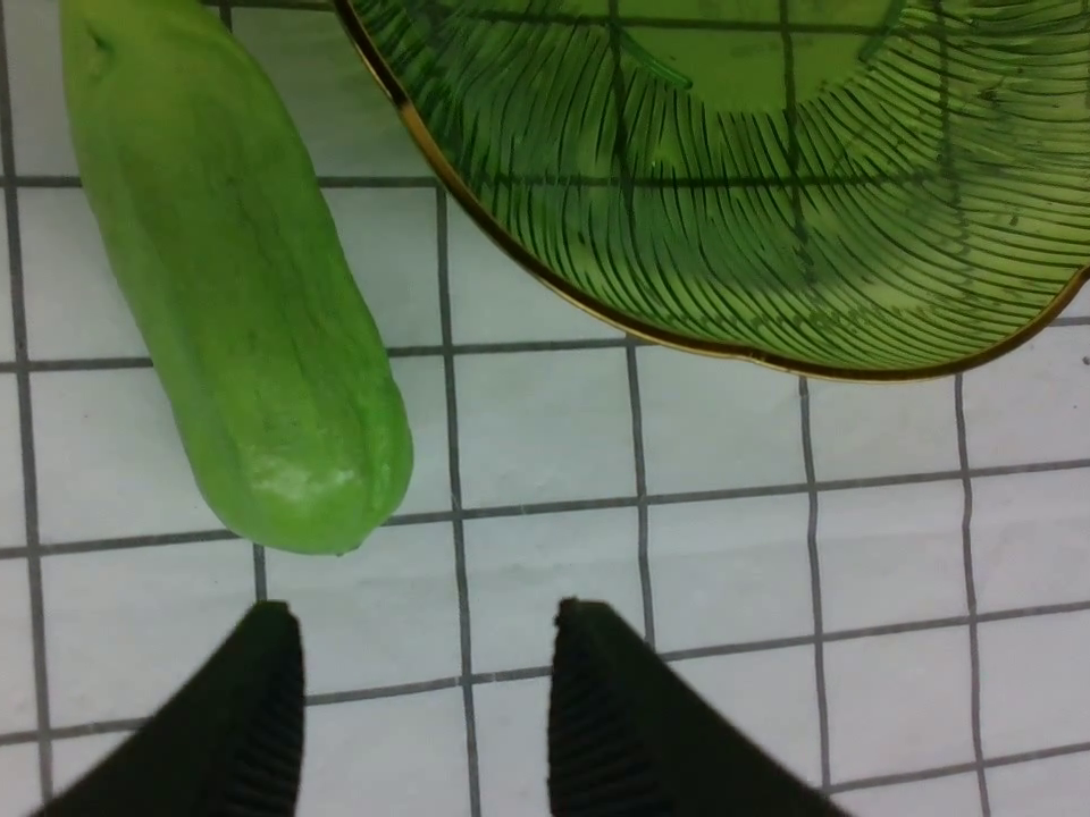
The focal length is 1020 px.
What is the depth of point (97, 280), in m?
0.224
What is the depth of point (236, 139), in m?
0.190
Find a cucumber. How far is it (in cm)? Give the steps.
Pixel: (239, 285)
Edges: (128, 306), (334, 224)
Size in the image = sqrt((334 - 128)**2 + (306 - 224)**2) = 222 px
True size ~ 4.3 cm
Depth = focal length * true size / size in the image = 1020 * 4.3 / 222 = 19.8 cm
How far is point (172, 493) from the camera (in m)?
0.228
